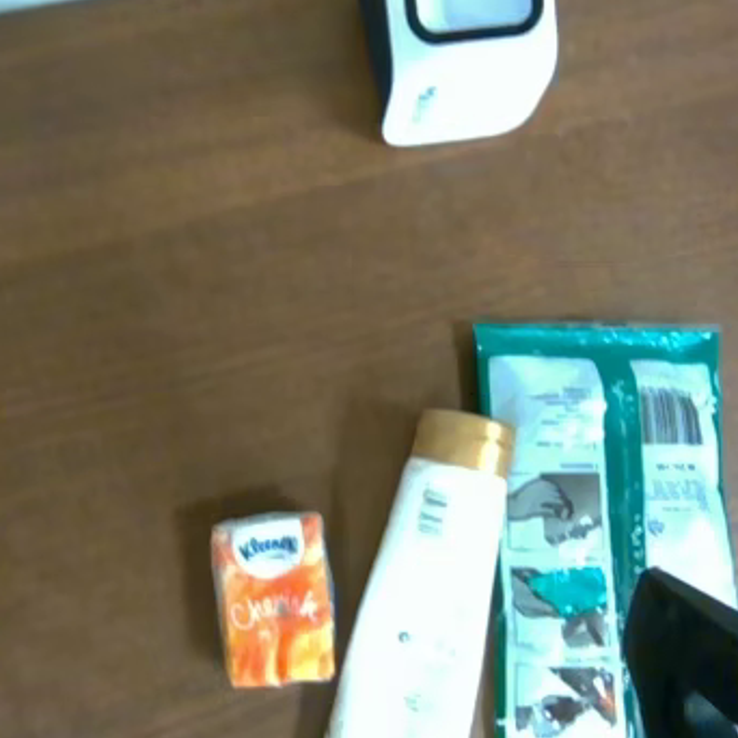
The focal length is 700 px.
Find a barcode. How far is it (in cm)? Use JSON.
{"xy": [667, 406], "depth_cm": 37.7}
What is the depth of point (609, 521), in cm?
36.3
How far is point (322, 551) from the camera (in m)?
0.340
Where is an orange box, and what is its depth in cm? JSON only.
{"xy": [270, 564], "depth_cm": 33.6}
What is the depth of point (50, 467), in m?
0.361
